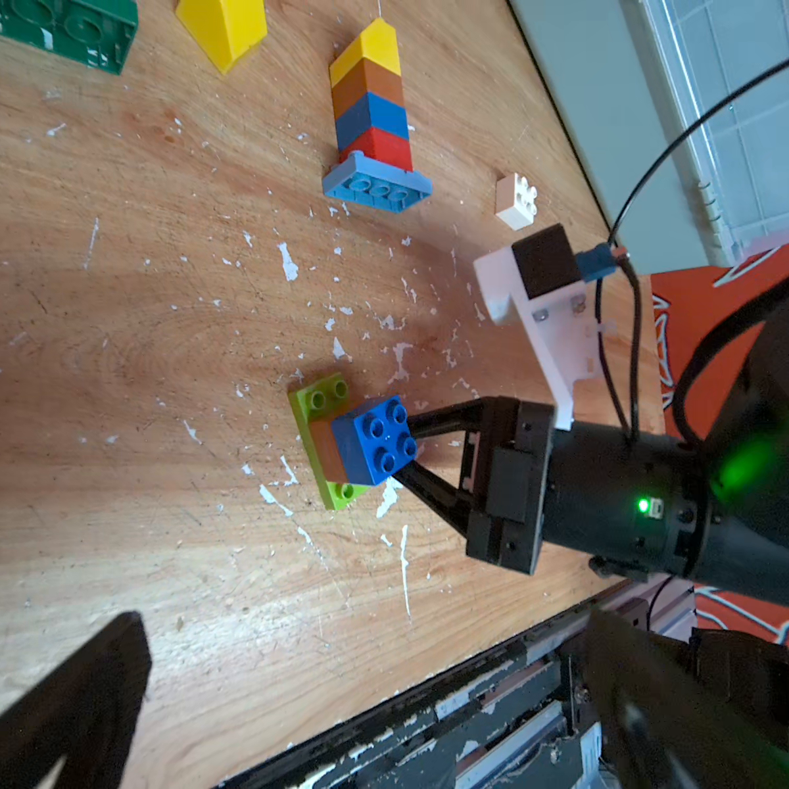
Is the small blue brick @ (370, 431) still farther away than 9 inches along the line the tool tip is pointing? Return a boolean.
Answer: False
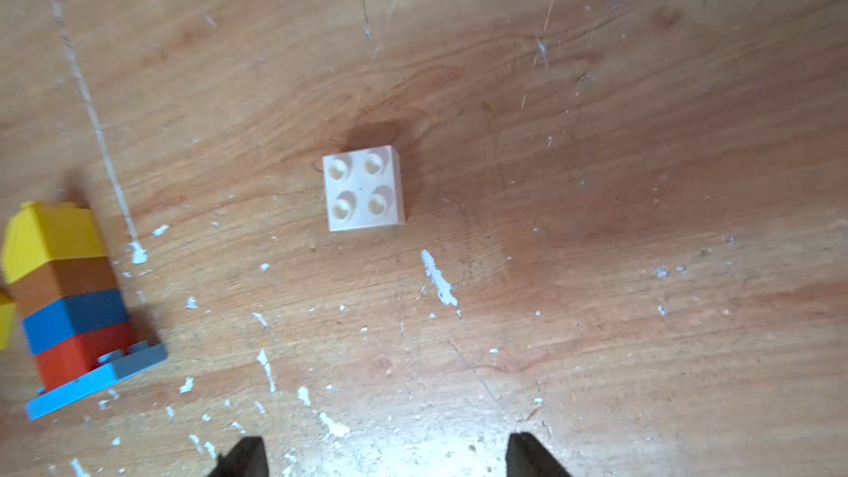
Is the small white square studded brick @ (362, 174) still farther away than 2 inches along the line the tool tip is pointing? Return a boolean.
Answer: True
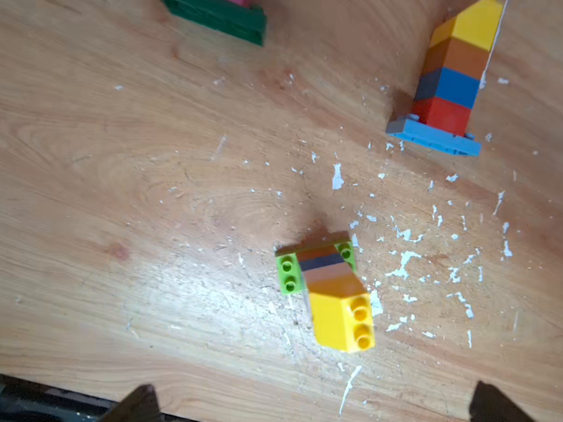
Is the yellow lego brick @ (339, 298) still farther away than 1 inch along the line the tool tip is pointing? Return a boolean.
Answer: True
